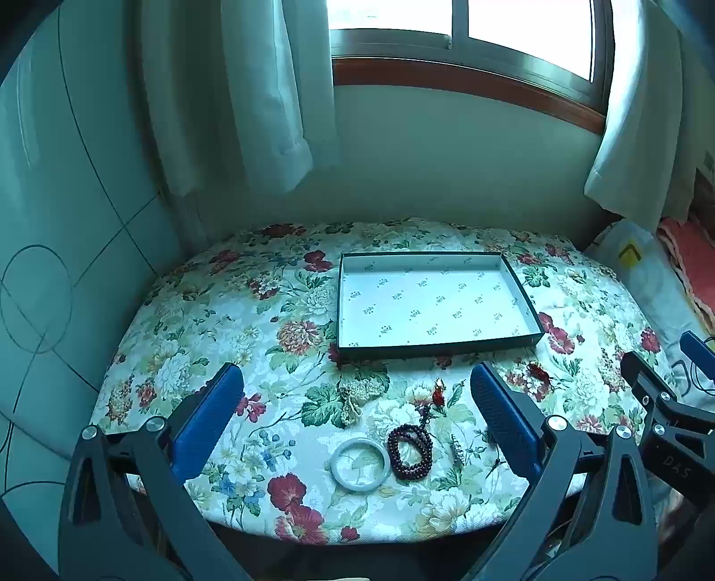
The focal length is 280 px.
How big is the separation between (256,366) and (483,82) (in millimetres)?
767

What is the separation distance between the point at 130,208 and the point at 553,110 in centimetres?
112.7

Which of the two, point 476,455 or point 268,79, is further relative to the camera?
point 268,79

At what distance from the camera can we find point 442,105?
0.527 meters

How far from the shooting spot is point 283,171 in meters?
0.464

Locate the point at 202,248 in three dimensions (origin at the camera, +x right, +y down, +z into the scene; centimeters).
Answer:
(-51.0, -13.2, 80.2)

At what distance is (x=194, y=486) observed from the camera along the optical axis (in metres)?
0.241

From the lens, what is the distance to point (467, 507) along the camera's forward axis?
0.744 feet

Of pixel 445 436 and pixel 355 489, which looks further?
pixel 445 436

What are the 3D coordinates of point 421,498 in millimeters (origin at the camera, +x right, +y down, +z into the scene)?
(74, 242, 244)

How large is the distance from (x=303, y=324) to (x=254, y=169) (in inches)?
11.80

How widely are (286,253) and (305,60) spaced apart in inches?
16.82

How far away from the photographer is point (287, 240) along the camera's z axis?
651mm

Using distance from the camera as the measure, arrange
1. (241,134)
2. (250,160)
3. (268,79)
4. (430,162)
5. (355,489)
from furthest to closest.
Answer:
(430,162) > (250,160) > (241,134) > (268,79) > (355,489)

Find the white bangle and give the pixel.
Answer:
(359, 464)

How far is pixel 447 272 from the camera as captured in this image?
1.709 ft

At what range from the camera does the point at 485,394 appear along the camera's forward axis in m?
0.099

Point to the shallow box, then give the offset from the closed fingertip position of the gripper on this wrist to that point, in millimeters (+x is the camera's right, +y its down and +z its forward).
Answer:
(435, 347), offset (109, 46, 237)

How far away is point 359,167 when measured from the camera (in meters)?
0.636
